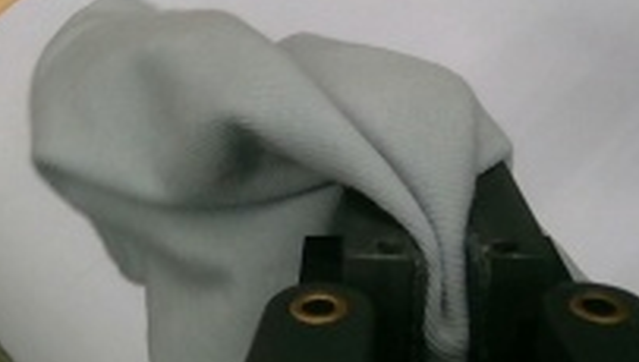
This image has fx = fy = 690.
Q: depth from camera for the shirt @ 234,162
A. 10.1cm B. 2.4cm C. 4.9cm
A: A
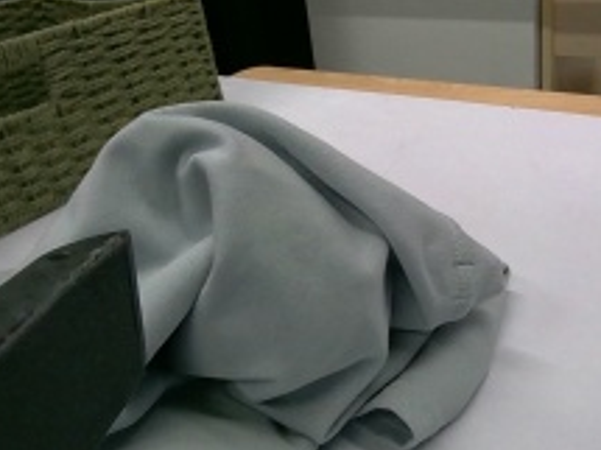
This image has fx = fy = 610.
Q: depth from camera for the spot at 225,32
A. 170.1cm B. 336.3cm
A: A
